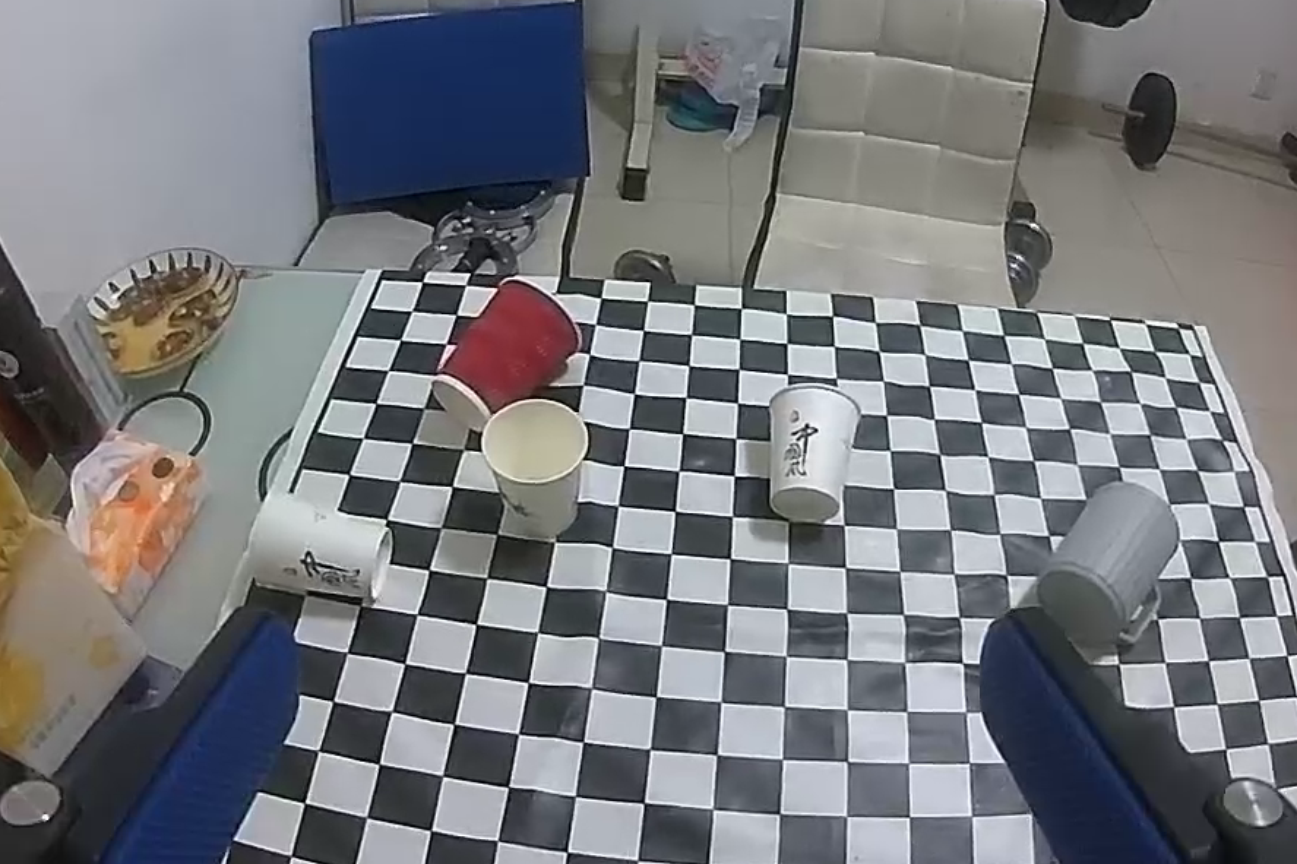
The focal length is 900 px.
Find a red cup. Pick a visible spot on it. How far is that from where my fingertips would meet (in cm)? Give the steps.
Where the fingertips would meet: pixel (628, 590), depth ~ 13.1 cm
Red cup: pixel (509, 348), depth ~ 72.3 cm
Forward = object depth - fingertip depth = 72.3 - 13.1 = 59.2 cm
Right of the fingertips ~ -9.7 cm
Down from the fingertips ~ -4.1 cm
Total distance = sqrt(forward**2 + right**2 + down**2) = sqrt(59.2**2 + (-9.7)**2 + (-4.1)**2) = 60.1 cm
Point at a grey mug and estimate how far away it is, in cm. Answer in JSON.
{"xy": [1109, 563], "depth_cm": 56.1}
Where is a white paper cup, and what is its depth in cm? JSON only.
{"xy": [319, 548], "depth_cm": 58.9}
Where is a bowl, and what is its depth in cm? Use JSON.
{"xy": [163, 312], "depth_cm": 81.5}
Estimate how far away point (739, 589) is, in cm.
63.9
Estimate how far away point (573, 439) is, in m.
0.63
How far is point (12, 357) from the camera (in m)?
0.56
